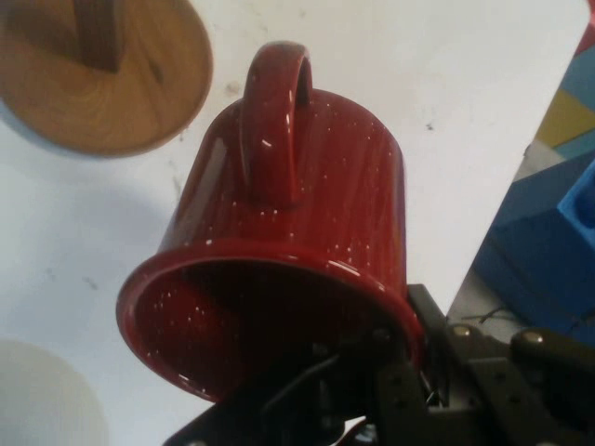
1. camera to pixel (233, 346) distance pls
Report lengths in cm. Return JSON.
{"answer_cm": 20.6}
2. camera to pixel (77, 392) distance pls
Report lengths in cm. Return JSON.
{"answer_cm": 36.0}
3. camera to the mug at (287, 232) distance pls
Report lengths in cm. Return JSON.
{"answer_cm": 13.7}
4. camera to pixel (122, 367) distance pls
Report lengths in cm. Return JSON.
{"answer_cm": 37.0}
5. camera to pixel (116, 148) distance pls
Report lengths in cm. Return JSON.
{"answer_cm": 38.5}
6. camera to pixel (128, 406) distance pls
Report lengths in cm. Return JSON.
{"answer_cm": 36.7}
